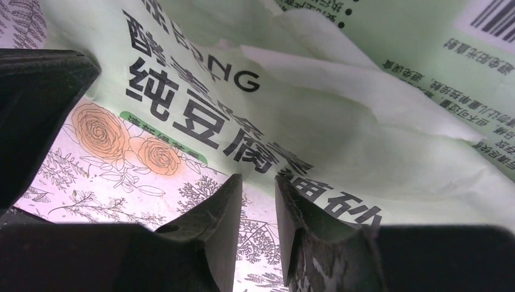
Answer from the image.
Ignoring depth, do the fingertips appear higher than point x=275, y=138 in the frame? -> No.
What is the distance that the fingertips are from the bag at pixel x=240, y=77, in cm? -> 6.5 centimetres.
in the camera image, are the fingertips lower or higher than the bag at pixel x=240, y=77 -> Lower.
